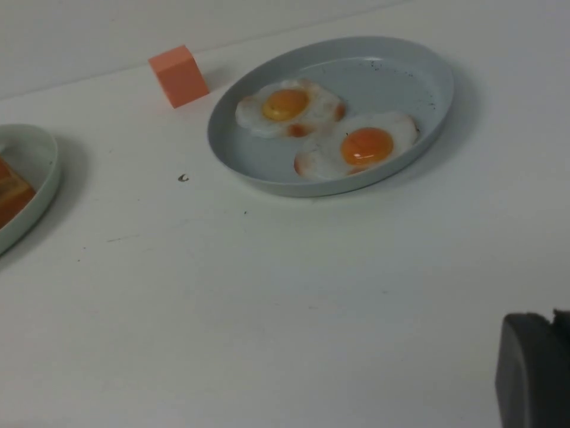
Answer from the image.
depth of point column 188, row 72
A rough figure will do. Approximately 51 centimeters.
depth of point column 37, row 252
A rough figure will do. Approximately 41 centimeters.
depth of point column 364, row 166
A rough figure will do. Approximately 39 centimeters.
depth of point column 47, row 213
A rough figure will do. Approximately 44 centimeters.
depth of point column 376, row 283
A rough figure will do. Approximately 32 centimeters.
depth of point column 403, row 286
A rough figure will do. Approximately 31 centimeters.
